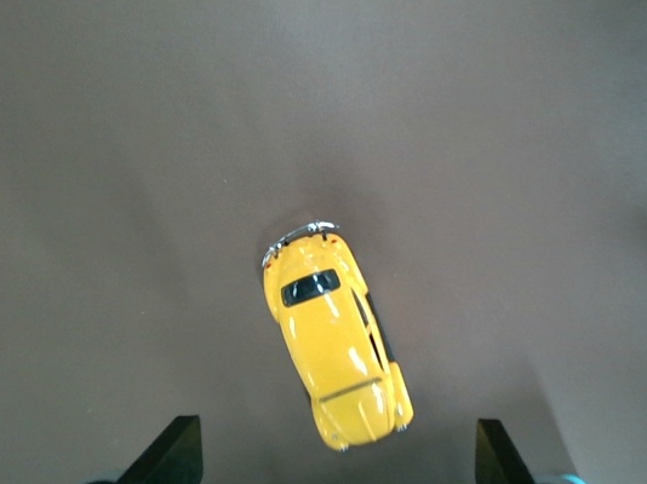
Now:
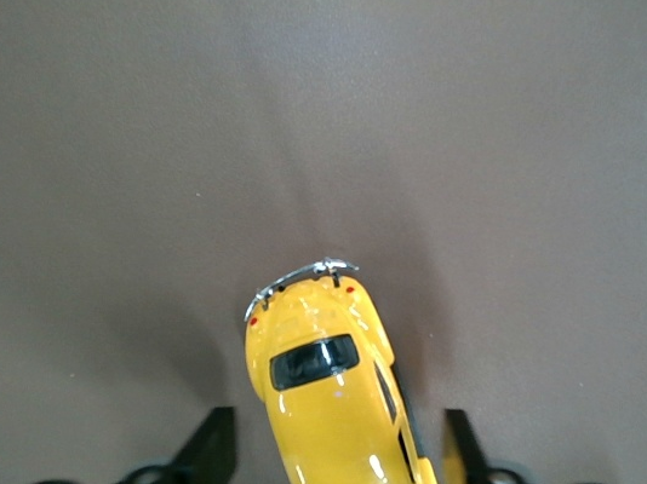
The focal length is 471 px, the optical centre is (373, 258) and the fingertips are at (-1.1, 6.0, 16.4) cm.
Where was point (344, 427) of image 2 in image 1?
[331, 328]
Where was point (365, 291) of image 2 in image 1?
[344, 242]
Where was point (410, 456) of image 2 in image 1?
[379, 351]
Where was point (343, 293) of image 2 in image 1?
[329, 244]
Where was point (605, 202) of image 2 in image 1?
[516, 173]
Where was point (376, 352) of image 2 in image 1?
[353, 283]
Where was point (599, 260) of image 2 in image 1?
[515, 216]
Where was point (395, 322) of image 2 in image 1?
[368, 265]
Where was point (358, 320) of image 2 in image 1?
[340, 261]
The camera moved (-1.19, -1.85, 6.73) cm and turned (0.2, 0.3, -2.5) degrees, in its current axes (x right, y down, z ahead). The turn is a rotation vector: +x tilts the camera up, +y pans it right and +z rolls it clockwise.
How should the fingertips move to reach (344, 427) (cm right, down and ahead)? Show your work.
Match in image 1: (331, 328)
Lens distortion: small
Without the rotation = (331, 328) rotated by (-0.2, -0.3, 2.5) degrees = (325, 328)
Parallax in y = 328 - 427 = -99 px
Pixels from centre = 328 - 258 = 70 px
Depth = (focal length × move down - pixels from centre × move ahead) / parallax = (471 × (-1.85) - 70 × 6.73) / (-99) = (-871.35 - 471.1) / (-99) = -1342.45 / (-99) = 13.6 cm
Right of the camera = (x - centre x) × depth / focal length = (344 - 373) × 13.6 / 471 = -0.8 cm
Down from the camera = (y - centre y) × depth / focal length = (427 - 258) × 13.6 / 471 = 4.9 cm
Offset = (right, down, depth) - fingertips = (-0.8, 4.9, 13.6) - (-1.1, 6.0, 16.4) = (0.3, -1.1, -2.8) cm
Between the fingers? maybe
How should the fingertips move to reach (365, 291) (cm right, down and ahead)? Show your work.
Match in image 1: (344, 242)
Lens distortion: small
Without the rotation = (344, 242) rotated by (-0.2, -0.3, 2.5) degrees = (342, 242)
Parallax in y = 242 - 291 = -49 px
Pixels from centre = 242 - 258 = -16 px
Depth = (focal length × move down - pixels from centre × move ahead) / parallax = (471 × (-1.85) - (-16) × 6.73) / (-49) = (-871.35 - (-107.68)) / (-49) = -763.67 / (-49) = 15.6 cm
Right of the camera = (x - centre x) × depth / focal length = (365 - 373) × 15.6 / 471 = -0.3 cm
Down from the camera = (y - centre y) × depth / focal length = (291 - 258) × 15.6 / 471 = 1.1 cm
Offset = (right, down, depth) - fingertips = (-0.3, 1.1, 15.6) - (-1.1, 6.0, 16.4) = (0.8, -4.9, -0.8) cm
Between the fingers? no
